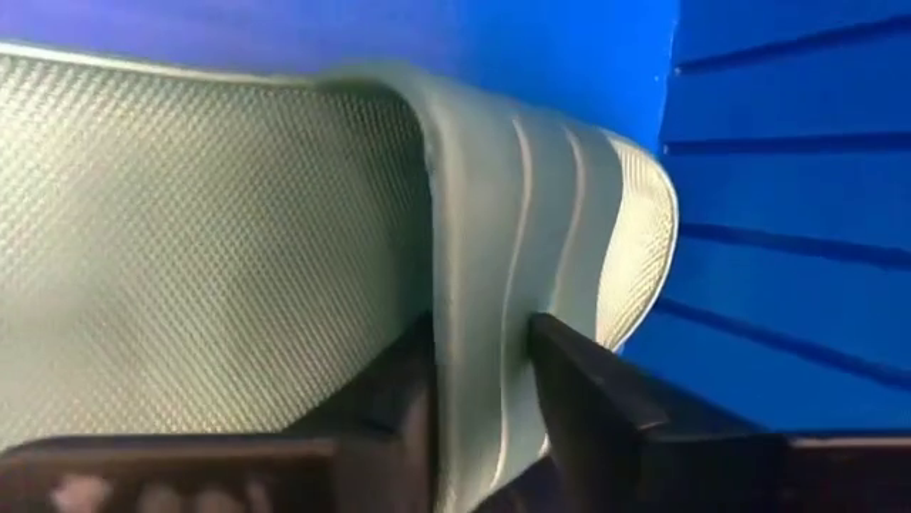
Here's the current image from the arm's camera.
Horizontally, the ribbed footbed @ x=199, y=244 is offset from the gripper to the left.
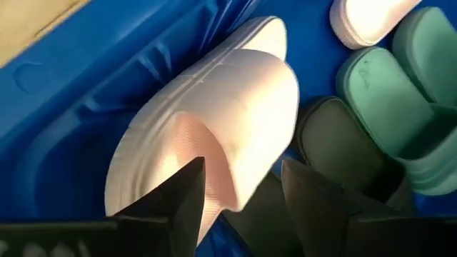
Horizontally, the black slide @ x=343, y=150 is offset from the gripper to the right.
